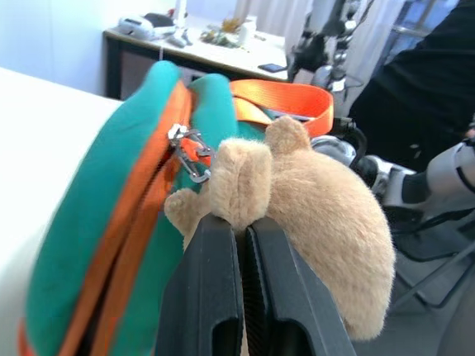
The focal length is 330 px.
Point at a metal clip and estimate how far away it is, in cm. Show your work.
Location: (178, 132)
Edges: (179, 159), (204, 143)
Size in the image = √((204 - 179)² + (159 - 143)²) = 30 px
Physical size ≈ 1.2 cm
Depth = focal length × physical size / size in the image = 330 × 1.2 / 30 = 13.2 cm
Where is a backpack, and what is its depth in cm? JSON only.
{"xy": [110, 252], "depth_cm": 11.4}
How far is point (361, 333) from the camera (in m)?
0.094
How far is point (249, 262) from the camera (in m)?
0.075
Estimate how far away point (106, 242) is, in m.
0.114
